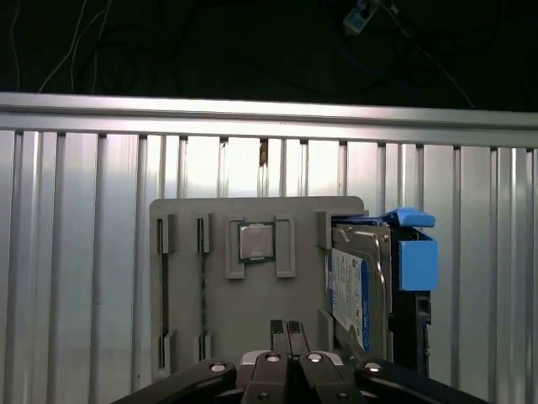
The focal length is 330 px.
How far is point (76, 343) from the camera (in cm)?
31.8
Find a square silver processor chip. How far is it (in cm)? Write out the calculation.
Pixel: (256, 246)
Edges: (256, 223), (256, 260)
Apparent size = 260 - 223 = 37 px
Real size ≈ 3.5 cm
Depth = focal length · real size / apparent size = 330 · 3.5 / 37 = 31.2 cm
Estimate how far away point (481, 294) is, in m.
0.338
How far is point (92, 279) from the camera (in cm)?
32.0
